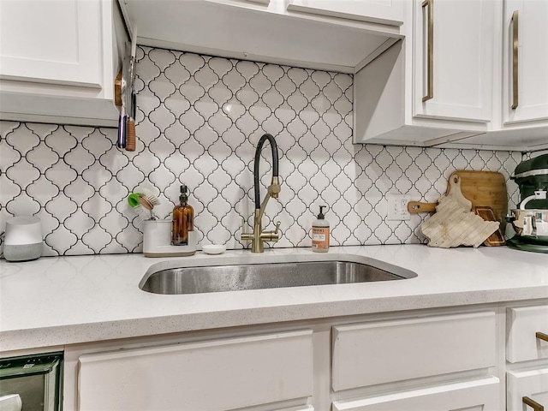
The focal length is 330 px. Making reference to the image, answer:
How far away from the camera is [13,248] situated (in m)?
1.01

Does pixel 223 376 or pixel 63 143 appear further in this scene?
pixel 63 143

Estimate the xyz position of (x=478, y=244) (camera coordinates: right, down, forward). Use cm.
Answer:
(91, 17, 146)

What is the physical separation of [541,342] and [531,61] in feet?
3.36

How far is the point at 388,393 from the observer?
76 cm

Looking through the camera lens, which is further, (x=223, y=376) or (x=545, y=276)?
(x=545, y=276)

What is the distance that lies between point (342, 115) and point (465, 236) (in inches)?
30.5

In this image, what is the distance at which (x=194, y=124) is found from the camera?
50.9 inches

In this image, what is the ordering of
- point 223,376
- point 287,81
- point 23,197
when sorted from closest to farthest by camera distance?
point 223,376
point 23,197
point 287,81

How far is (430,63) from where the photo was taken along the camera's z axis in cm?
115

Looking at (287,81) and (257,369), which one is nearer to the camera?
(257,369)

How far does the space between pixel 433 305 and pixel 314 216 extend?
723mm

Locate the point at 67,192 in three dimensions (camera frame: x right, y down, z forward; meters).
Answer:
(-0.73, -0.05, 1.16)

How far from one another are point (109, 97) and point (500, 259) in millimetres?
1397

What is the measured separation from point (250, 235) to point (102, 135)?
25.7 inches

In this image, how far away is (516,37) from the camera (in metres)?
1.25

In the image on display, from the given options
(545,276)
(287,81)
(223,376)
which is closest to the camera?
(223,376)

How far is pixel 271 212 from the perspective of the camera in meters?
1.39

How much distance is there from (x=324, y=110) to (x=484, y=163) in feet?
2.94

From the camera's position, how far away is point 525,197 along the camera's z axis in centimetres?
153

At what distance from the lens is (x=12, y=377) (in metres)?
0.55

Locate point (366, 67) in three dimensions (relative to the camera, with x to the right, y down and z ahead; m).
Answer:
(0.39, -0.59, 1.40)

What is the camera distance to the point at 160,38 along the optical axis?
3.92 feet
